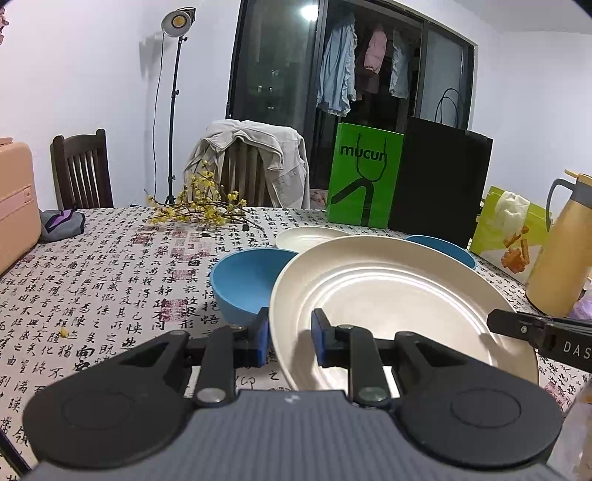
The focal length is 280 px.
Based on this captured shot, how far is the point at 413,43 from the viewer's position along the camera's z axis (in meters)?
2.274

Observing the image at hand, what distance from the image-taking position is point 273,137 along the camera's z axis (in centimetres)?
128.9

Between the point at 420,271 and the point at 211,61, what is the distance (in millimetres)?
1999

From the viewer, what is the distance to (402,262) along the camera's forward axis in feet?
0.744

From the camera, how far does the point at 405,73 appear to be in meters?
2.579

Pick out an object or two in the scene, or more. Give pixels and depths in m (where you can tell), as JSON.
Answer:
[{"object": "yellow jug", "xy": [562, 252]}, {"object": "big cream plate", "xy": [389, 296], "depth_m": 0.202}]

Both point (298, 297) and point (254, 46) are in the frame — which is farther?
point (254, 46)

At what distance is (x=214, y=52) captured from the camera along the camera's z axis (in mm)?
1541

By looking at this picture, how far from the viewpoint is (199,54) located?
4.861 ft

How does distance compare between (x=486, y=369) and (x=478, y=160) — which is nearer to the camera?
(x=486, y=369)

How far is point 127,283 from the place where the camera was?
1.269 feet

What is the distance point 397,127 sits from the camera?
3.535 metres

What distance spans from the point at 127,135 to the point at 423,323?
5.768ft

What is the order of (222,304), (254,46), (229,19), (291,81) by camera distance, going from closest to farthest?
(222,304)
(229,19)
(254,46)
(291,81)

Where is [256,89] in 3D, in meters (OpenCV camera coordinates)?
(-0.288, -1.219, 1.894)

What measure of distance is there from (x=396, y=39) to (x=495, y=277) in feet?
10.012

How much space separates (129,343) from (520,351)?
1.288 feet

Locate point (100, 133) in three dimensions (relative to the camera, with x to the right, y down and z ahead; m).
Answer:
(-0.869, -0.511, 0.948)
